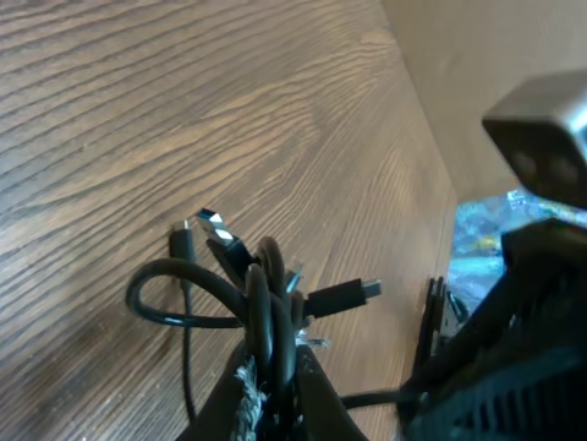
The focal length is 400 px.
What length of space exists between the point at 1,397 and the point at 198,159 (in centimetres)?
17.0

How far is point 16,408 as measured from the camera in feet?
0.496

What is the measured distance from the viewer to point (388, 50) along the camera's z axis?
2.493 feet

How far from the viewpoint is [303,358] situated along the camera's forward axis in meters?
0.082

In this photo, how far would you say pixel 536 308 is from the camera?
135 mm

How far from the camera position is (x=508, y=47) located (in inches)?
30.17

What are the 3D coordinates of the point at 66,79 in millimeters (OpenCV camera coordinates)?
(-118, -74, 203)

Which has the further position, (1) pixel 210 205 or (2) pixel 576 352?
(1) pixel 210 205

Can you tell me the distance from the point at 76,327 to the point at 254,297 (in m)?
0.126

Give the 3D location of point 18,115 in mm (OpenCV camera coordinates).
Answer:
(-127, -48, 179)

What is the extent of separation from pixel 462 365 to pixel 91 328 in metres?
0.159

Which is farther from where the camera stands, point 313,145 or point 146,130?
point 313,145

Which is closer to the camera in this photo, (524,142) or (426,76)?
(524,142)

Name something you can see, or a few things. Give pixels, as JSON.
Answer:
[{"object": "silver-tipped plug", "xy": [352, 292]}]

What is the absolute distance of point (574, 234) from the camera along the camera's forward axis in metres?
0.156

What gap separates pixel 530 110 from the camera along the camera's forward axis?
0.125 metres

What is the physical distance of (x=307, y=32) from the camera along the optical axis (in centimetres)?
47.3

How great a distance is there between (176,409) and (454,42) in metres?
0.833
